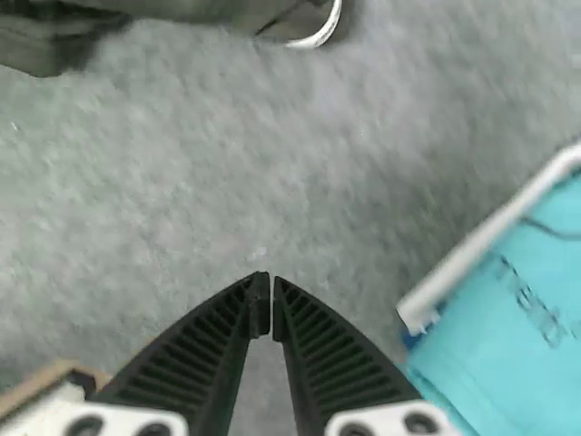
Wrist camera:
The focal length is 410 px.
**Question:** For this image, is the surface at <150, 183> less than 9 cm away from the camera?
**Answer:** no

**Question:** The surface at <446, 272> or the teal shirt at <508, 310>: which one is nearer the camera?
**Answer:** the teal shirt at <508, 310>

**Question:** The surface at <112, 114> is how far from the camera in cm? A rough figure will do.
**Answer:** 21 cm

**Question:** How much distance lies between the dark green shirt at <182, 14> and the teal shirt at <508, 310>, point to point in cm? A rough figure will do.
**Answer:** 22 cm

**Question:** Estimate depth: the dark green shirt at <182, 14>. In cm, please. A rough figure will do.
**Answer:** 20 cm

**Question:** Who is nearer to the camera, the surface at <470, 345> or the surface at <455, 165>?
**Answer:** the surface at <470, 345>

